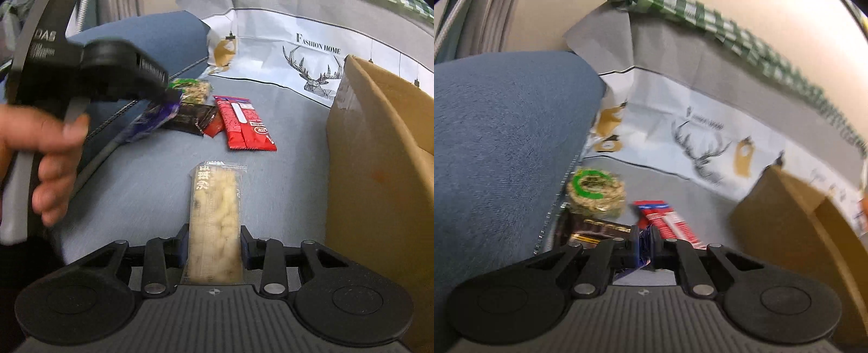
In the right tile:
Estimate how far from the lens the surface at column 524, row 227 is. Approximately 107 mm
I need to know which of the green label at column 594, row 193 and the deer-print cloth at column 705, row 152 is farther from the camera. The deer-print cloth
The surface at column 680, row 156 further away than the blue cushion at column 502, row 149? Yep
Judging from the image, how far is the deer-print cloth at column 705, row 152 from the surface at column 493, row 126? Approximately 507 mm
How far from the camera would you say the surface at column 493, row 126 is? Approximately 82 mm
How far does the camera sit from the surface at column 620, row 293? Approximately 58 mm
